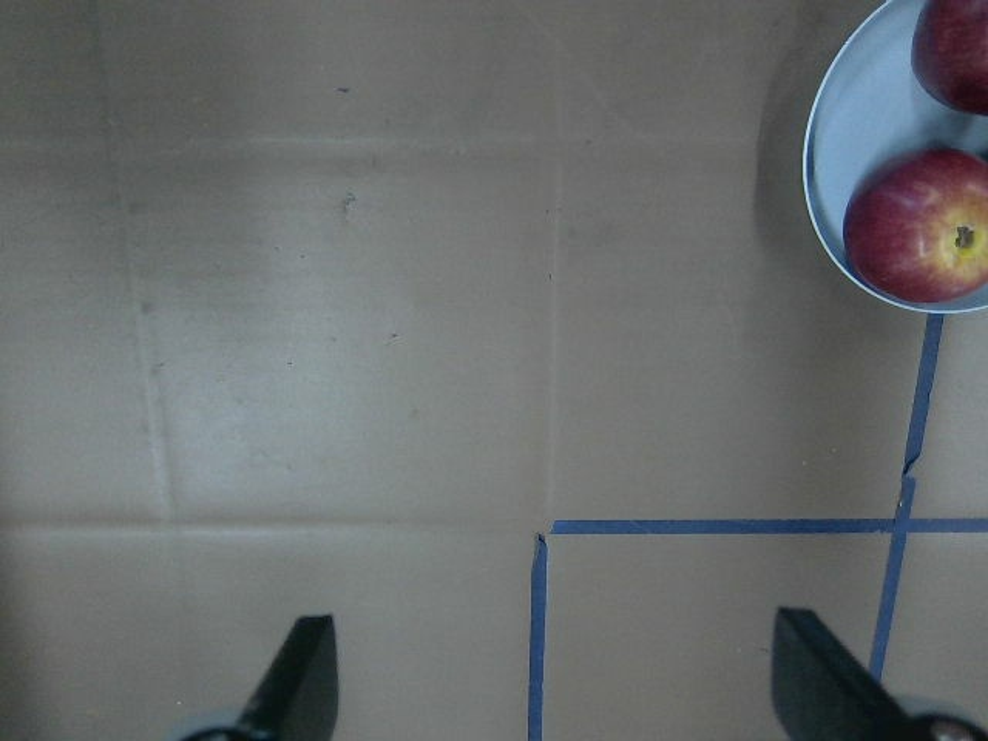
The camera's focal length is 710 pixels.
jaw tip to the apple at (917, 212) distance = 302mm.
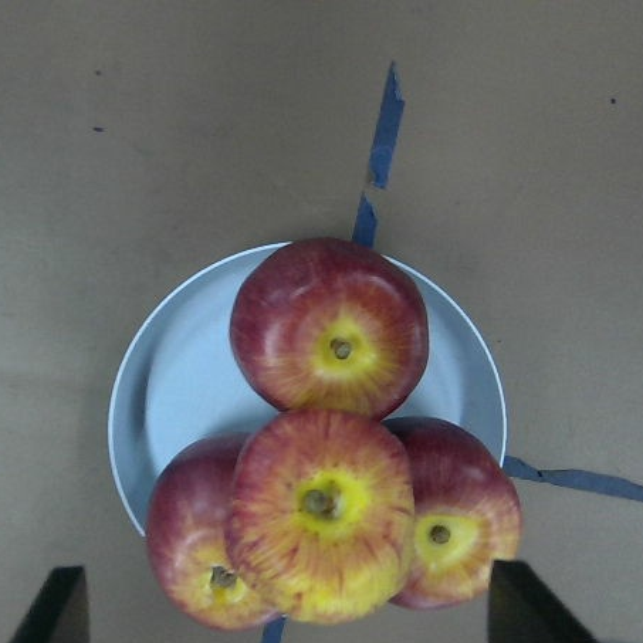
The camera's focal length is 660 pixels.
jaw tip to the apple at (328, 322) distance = 103mm.
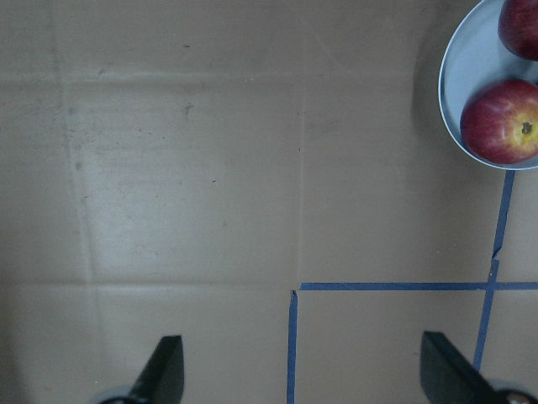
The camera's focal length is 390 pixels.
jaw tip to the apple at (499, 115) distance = 299mm.
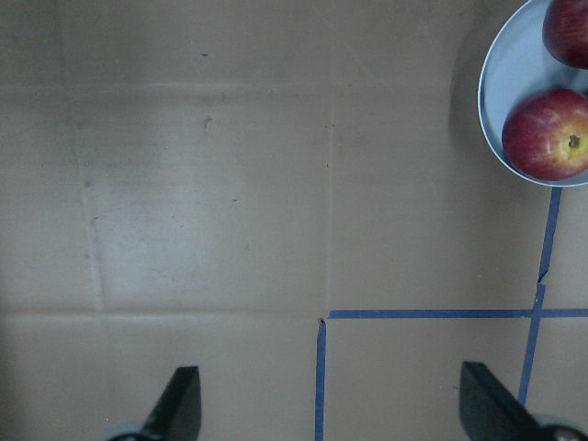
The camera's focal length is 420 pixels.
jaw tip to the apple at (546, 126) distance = 302mm.
